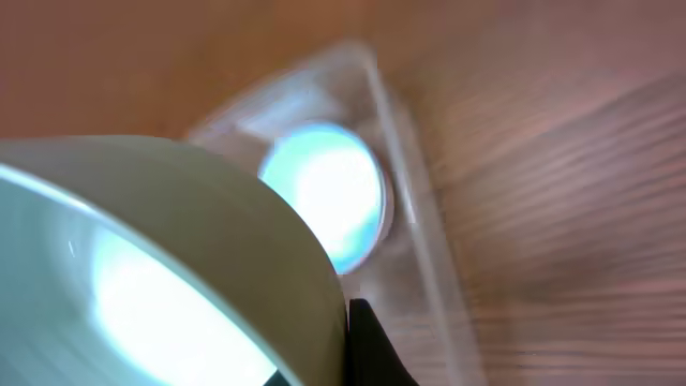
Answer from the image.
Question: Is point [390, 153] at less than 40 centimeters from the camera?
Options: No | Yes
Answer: Yes

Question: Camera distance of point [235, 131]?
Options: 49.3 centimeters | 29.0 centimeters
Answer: 29.0 centimeters

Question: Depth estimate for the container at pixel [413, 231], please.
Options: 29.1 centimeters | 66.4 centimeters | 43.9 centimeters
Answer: 29.1 centimeters

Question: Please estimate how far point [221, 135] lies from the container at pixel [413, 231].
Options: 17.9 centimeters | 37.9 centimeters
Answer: 17.9 centimeters

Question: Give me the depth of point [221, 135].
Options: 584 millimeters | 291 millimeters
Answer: 291 millimeters

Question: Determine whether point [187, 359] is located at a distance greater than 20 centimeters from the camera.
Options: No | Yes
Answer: No

